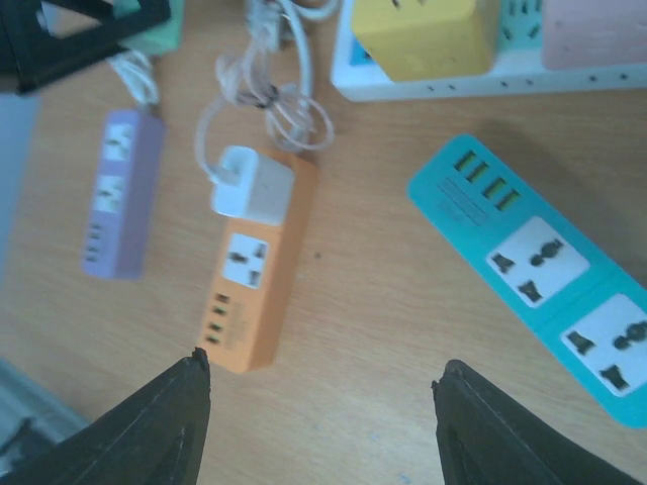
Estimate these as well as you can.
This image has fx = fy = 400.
Between the spot at x=275, y=381 and the spot at x=132, y=187, which is further from where the shot was taken?
The spot at x=132, y=187, by depth.

Can you tell how far the spot at x=290, y=381 is from the camera, in inches?
Maybe 11.4 inches.

Which one is deeper in the image, the spot at x=503, y=140 or the spot at x=247, y=444?
I'd go with the spot at x=247, y=444.

Does the spot at x=501, y=110 lie beyond 6.6 inches of the camera? Write 1 for yes and 0 for no.
1

What's the distance to the spot at x=494, y=189 from the camera position, in inches?
It's about 8.2 inches away.

